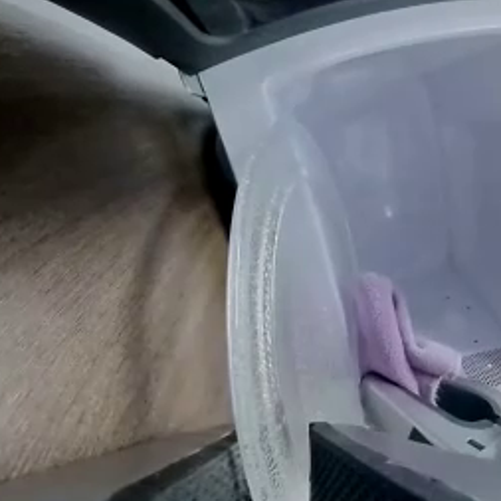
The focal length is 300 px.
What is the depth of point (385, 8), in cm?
10.3
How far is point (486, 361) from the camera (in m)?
0.267
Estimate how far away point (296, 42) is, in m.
0.123
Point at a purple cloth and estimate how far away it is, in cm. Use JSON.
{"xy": [412, 363], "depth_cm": 19.3}
